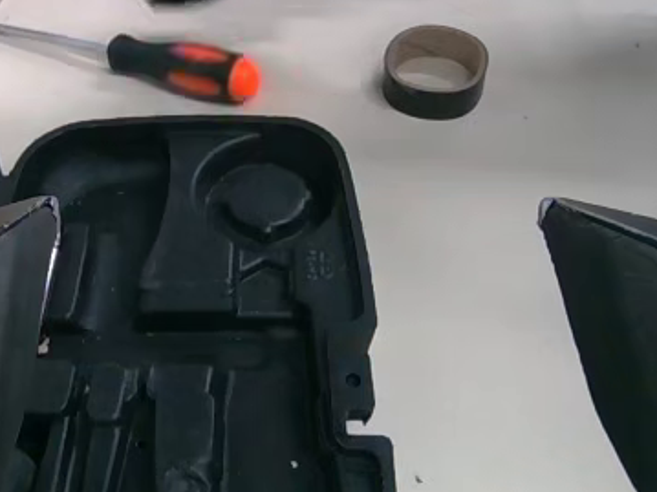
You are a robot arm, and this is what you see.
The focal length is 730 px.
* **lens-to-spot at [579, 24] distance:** 14.9 inches
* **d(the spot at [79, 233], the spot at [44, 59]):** 5.7 inches
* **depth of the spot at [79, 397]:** 9.0 inches
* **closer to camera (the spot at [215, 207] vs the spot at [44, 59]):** the spot at [215, 207]
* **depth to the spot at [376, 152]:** 12.7 inches
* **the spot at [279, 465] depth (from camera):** 8.9 inches
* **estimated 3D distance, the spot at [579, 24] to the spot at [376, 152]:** 5.5 inches
